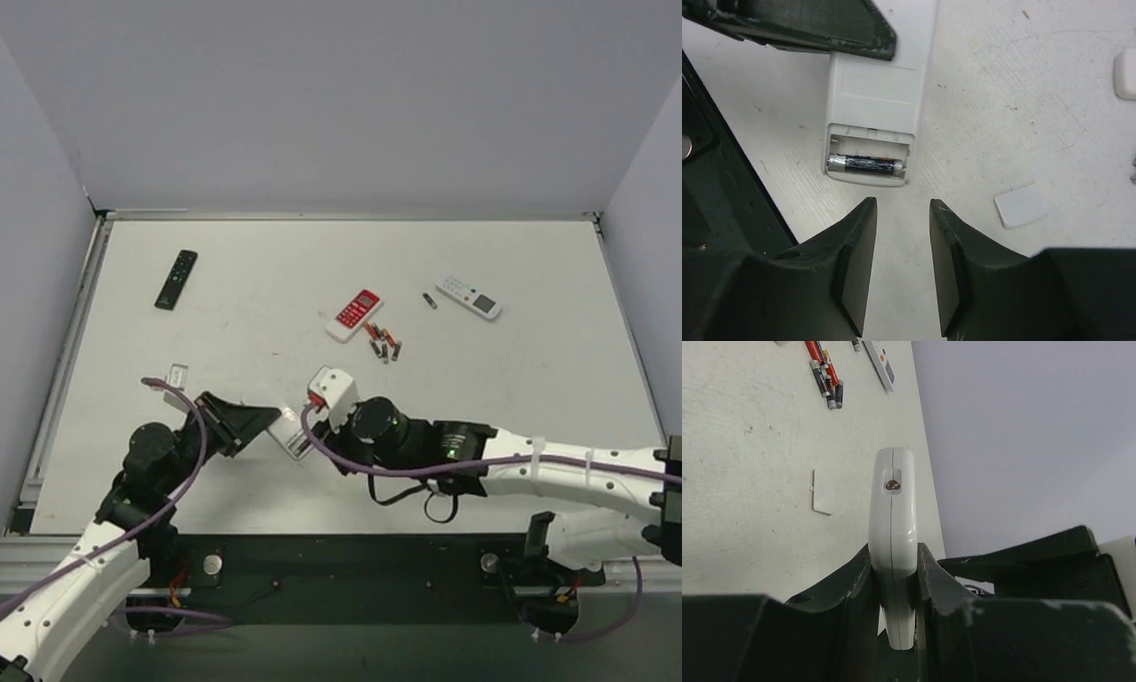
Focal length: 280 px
fingers to the cover at (1021, 206) how far
A. 18.1 cm
B. 6.3 cm
C. 3.7 cm
D. 10.7 cm
Answer:
A
Compute the lateral displacement of the remote at (877, 78) from the center of the fingertips.
Answer:
left 1.3 cm
How far ahead, along the approach direction, is the remote at (877, 78) from the gripper fingers?
A. 3.4 cm
B. 5.0 cm
C. 2.3 cm
D. 1.5 cm
Answer:
B
